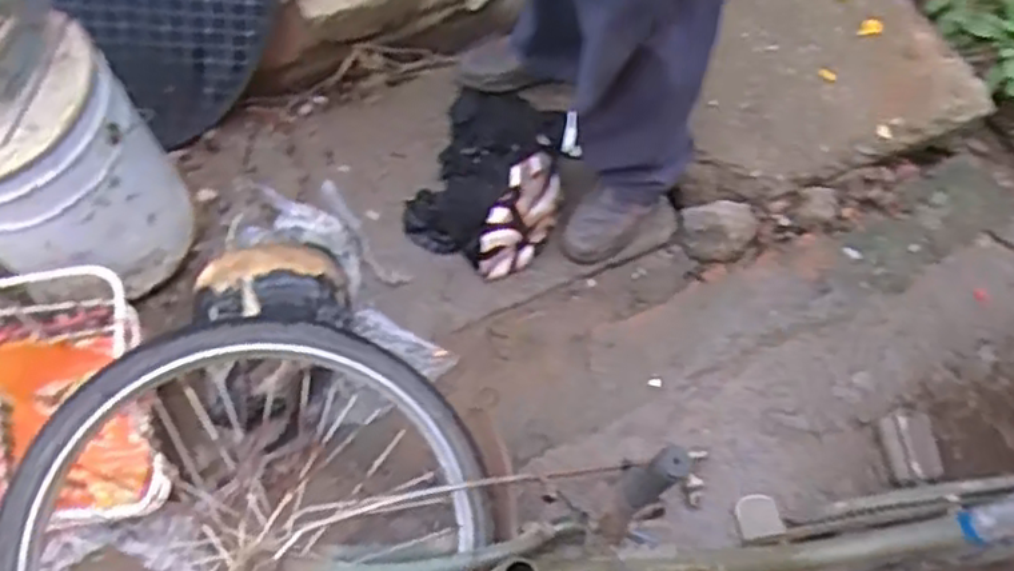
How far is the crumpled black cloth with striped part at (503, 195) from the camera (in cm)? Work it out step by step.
Edge pixels: (566, 111), (485, 280)
Physical span ≈ 30.1 cm
Span in the image = √((566 - 485)² + (280 - 111)²) = 187 px
Focal length ≈ 880 px
Depth = focal length × physical span / span in the image = 880 × 30.1 / 187 = 141.6 cm
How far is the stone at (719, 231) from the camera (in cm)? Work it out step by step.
Edge pixels: (678, 231), (757, 231)
Physical span ≈ 12.7 cm
Span in the image = 757 - 678 = 79 px
Depth = focal length × physical span / span in the image = 880 × 12.7 / 79 = 141.5 cm
